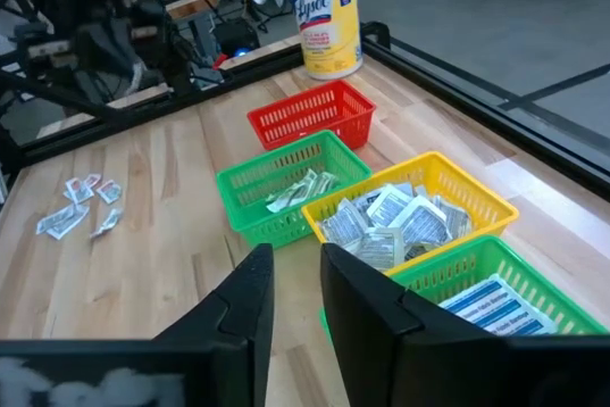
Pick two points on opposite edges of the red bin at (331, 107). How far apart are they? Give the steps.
True span ≈ 17.2 cm
Opposite edges: (248, 115), (371, 113)
Apparent span = √((371 - 248)² + (115 - 113)²) = 123 px
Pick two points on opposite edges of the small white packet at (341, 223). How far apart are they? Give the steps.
True span ≈ 3.1 cm
Opposite edges: (333, 214), (356, 240)
Apparent span = √((356 - 333)² + (240 - 214)²) = 35 px
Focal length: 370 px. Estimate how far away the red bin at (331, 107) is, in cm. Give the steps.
Distance = focal length × true span / apparent span = 370 × 17.2 / 123 = 51.7 cm
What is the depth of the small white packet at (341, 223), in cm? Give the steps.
Distance = focal length × true span / apparent span = 370 × 3.1 / 35 = 32.8 cm
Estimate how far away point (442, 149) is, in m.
0.448
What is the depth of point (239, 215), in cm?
42.3
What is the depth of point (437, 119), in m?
0.494
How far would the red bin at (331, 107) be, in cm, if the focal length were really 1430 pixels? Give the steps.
Distance = focal length × true span / apparent span = 1430 × 17.2 / 123 = 200.0 cm
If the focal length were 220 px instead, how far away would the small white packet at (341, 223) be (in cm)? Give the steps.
Distance = focal length × true span / apparent span = 220 × 3.1 / 35 = 19.5 cm
